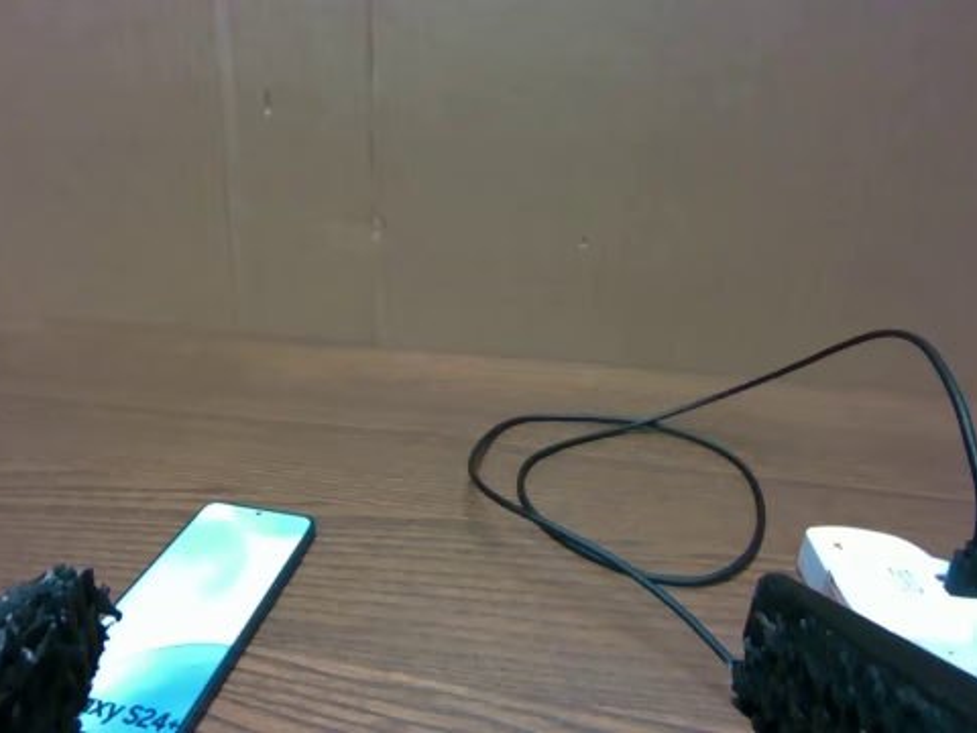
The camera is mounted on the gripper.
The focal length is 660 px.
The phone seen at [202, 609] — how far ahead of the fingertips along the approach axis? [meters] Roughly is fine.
Roughly 0.18 m.
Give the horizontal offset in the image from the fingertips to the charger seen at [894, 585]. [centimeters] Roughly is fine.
Maybe 21 cm to the right.
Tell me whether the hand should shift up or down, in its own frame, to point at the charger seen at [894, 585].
It's down in the gripper's frame.
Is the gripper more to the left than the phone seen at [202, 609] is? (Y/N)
N
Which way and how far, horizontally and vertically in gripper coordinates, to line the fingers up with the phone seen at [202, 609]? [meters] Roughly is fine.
Move 0.12 m to the left and 0.18 m down.
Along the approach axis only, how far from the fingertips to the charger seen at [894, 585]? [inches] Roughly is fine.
6 in more.
